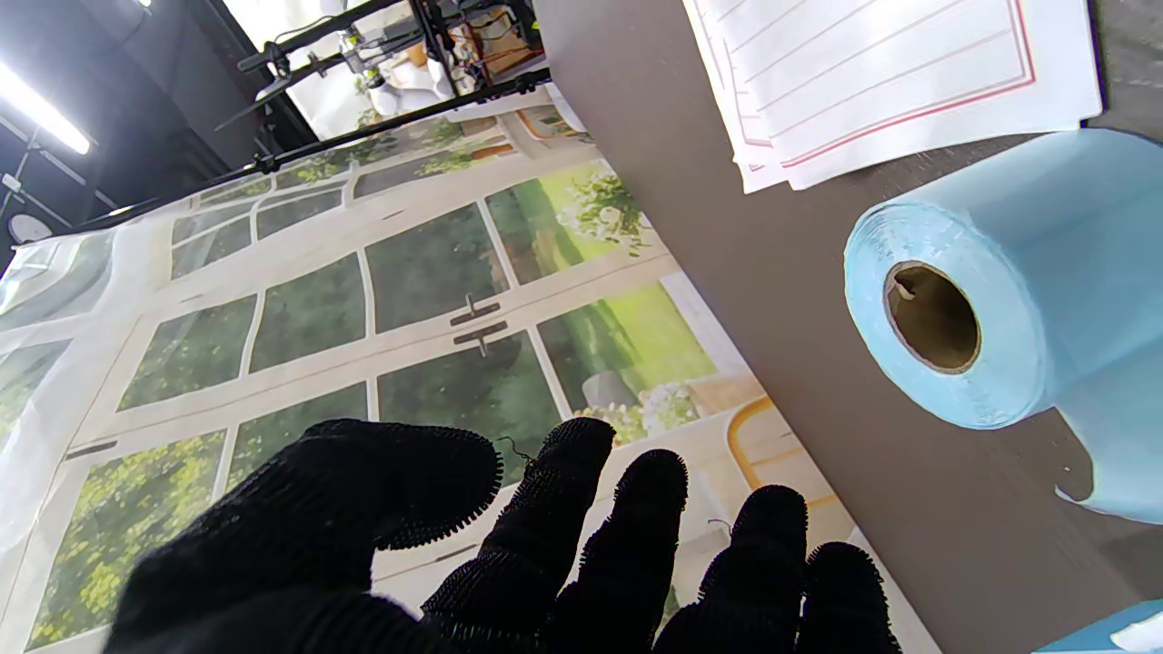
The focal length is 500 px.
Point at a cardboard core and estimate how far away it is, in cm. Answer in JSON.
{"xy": [932, 316], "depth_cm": 18.2}
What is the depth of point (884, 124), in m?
0.23
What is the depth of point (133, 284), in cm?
87.6
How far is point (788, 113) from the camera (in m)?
0.30
